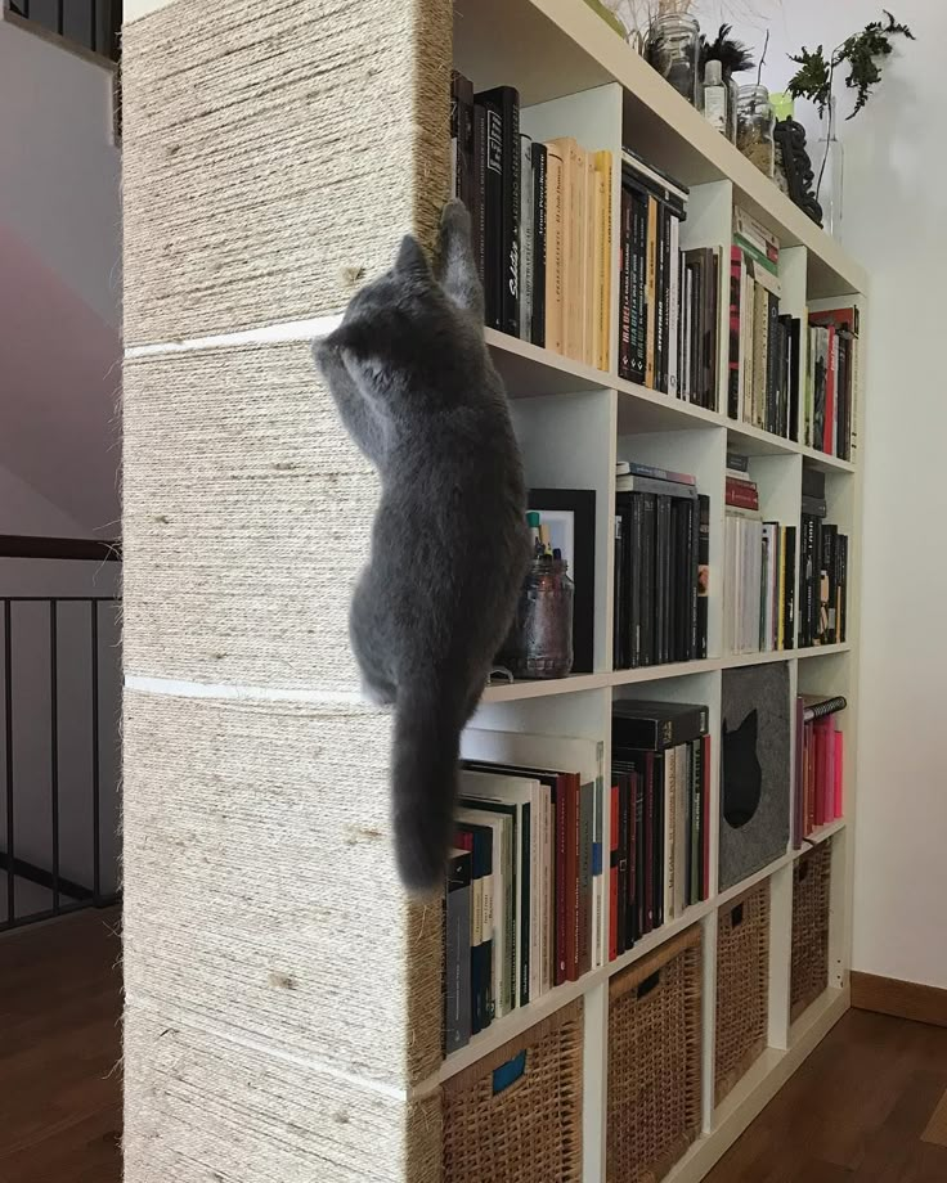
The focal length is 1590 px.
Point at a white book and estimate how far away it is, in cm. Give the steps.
Pixel: (526, 238)
Endpoints: (524, 133), (526, 338)
Size in pixels = √((526 - 524)² + (338 - 133)²) = 205 px
Real size ≈ 22.4 cm
Depth = focal length × real size / size in pixels = 1590 × 22.4 / 205 = 173.7 cm
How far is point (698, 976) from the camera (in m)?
2.128
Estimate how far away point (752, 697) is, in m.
2.255
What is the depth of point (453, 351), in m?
1.474
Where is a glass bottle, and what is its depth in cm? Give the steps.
Pixel: (830, 175)
Endpoints: (830, 100), (833, 237)
Size in pixels = √((833 - 830)² + (237 - 100)²) = 137 px
Real size ≈ 22.5 cm
Depth = focal length × real size / size in pixels = 1590 × 22.5 / 137 = 261.1 cm
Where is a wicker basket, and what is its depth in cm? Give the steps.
Pixel: (743, 985)
Endpoints: (717, 1103), (753, 887)
Size in pixels = √((753 - 717)² + (1103 - 887)²) = 219 px
Real size ≈ 31.6 cm
Depth = focal length × real size / size in pixels = 1590 × 31.6 / 219 = 229.4 cm
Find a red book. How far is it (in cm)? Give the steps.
Pixel: (561, 877)
Endpoints: (559, 985), (561, 777)
Size in pixels = √((561 - 559)² + (985 - 777)²) = 208 px
Real size ≈ 23.5 cm
Depth = focal length × real size / size in pixels = 1590 × 23.5 / 208 = 179.6 cm
